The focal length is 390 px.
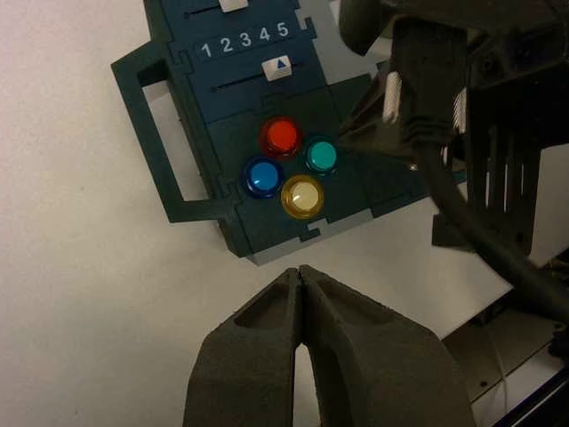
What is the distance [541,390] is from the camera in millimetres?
446

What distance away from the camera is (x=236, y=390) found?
0.069 m

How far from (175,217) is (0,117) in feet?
0.628

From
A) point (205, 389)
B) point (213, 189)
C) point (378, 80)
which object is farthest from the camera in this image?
point (213, 189)

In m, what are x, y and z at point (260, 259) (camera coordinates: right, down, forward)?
(-0.018, 0.034, 0.284)

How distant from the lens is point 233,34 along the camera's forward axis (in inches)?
10.99

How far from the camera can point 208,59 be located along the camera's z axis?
27.5 centimetres

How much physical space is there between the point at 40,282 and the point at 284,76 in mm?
268

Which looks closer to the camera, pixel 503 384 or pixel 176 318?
pixel 176 318

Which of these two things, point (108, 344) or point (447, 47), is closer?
point (447, 47)

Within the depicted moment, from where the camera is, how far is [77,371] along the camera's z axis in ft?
1.083

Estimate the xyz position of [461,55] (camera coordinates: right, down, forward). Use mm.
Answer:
(50, -44, 109)

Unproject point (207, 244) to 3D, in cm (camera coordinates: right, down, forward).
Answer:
(-7.2, 2.9, 35.9)

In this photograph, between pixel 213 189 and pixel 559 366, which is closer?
pixel 213 189

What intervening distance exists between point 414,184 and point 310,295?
0.751ft

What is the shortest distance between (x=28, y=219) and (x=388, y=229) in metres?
0.338

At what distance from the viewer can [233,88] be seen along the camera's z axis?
279 mm

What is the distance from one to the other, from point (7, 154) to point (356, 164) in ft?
0.959

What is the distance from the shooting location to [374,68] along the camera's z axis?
30.8 cm

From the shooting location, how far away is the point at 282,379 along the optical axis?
70 millimetres

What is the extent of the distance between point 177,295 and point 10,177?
0.175m

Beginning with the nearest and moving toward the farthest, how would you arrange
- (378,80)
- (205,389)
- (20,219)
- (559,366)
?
(205,389), (378,80), (20,219), (559,366)

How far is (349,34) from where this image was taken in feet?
0.387
